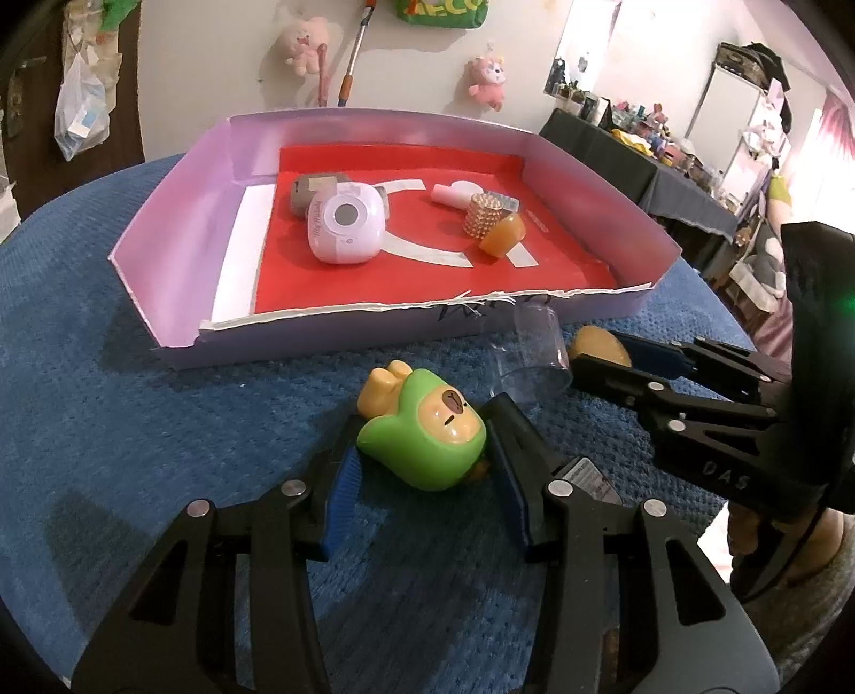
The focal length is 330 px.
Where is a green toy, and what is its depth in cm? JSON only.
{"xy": [432, 437], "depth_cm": 9.6}
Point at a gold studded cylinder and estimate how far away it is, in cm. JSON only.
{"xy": [485, 208], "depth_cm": 22.2}
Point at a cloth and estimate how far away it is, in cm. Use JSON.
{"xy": [428, 601], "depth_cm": 9.0}
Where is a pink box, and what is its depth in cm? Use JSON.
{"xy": [167, 259], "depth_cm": 12.2}
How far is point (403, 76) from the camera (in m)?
0.976
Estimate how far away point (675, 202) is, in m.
0.984
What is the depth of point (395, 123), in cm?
25.8
